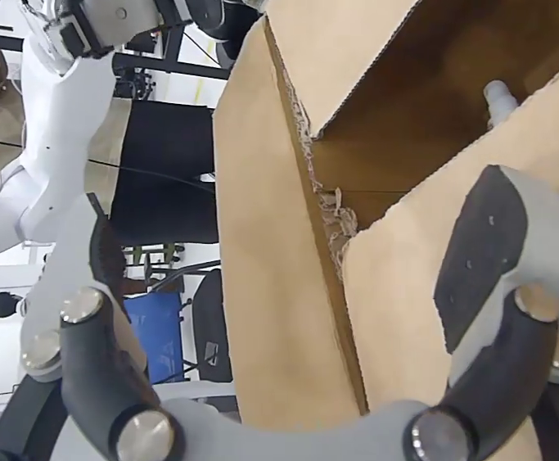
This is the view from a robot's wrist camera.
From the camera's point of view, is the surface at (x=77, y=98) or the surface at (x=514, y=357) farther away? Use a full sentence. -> Checking the surface at (x=514, y=357) against the surface at (x=77, y=98), the farther from the camera turns out to be the surface at (x=77, y=98).
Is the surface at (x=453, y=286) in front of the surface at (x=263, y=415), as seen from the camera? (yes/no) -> Yes
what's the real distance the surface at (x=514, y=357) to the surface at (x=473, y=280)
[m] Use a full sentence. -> The 3D distance between the surface at (x=514, y=357) and the surface at (x=473, y=280) comes to 0.022 meters.
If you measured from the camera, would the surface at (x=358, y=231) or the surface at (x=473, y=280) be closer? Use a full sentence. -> Weighing the surface at (x=358, y=231) against the surface at (x=473, y=280) for camera distance, the nearer is the surface at (x=473, y=280).
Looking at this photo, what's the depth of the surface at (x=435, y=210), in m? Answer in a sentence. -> The distance from the camera to the surface at (x=435, y=210) comes out to 0.142 meters.
